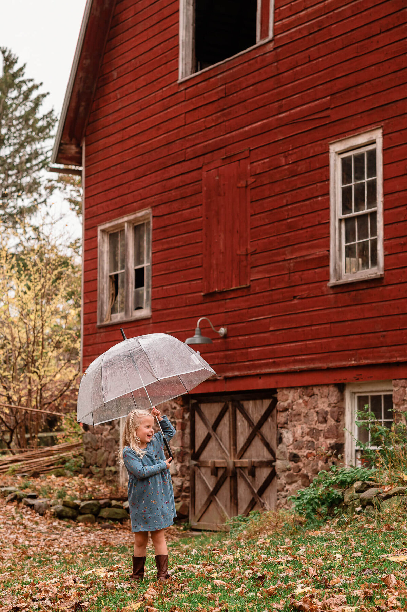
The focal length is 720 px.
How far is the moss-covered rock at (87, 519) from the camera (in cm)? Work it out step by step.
Endpoints: (76, 518), (95, 518)
Real size ≈ 32.2 cm
Apparent size = 95 − 76 = 19 px
Depth = focal length × real size / apparent size = 720 × 32.2 / 19 = 1220.2 cm
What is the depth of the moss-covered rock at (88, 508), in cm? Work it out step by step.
Endpoints: (79, 508), (101, 508)
Real size ≈ 37.4 cm
Apparent size = 101 − 79 = 22 px
Depth = focal length × real size / apparent size = 720 × 37.4 / 22 = 1224.0 cm
